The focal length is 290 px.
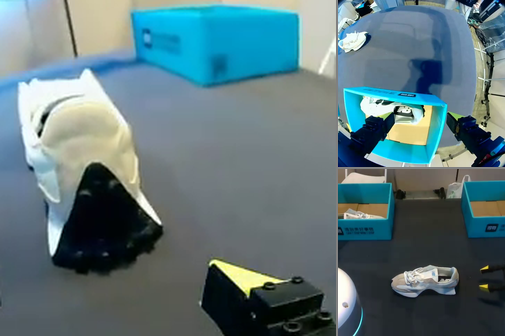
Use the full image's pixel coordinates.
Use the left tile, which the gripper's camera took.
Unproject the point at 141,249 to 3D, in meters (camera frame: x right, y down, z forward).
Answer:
(-0.020, 0.064, 0.225)

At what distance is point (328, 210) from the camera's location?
25.2 centimetres

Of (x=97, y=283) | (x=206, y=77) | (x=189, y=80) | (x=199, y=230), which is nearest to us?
(x=97, y=283)

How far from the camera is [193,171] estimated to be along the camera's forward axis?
0.319 metres

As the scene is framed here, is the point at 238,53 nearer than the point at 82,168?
No

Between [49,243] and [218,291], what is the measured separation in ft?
0.542

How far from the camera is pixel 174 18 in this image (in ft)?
1.828

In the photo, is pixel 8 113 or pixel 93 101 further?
pixel 8 113

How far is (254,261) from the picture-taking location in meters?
0.212

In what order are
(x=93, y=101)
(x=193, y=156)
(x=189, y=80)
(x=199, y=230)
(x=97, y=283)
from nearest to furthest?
(x=93, y=101), (x=97, y=283), (x=199, y=230), (x=193, y=156), (x=189, y=80)

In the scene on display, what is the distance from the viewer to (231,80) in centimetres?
57.7

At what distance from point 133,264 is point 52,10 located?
2.034 m

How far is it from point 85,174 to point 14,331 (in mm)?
122

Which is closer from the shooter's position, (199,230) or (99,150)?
(99,150)

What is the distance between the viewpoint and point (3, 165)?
34.6cm

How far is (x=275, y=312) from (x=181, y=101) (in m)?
0.452

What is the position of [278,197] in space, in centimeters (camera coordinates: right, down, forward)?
(11.0, 2.9, 27.3)

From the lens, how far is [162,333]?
165 mm

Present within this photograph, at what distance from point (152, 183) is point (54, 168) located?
5.42 inches

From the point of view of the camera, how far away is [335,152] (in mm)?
335

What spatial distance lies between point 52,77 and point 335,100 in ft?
2.300

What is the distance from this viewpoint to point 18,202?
0.922 feet

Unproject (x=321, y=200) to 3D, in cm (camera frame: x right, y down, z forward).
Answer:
(15.6, 3.2, 26.4)
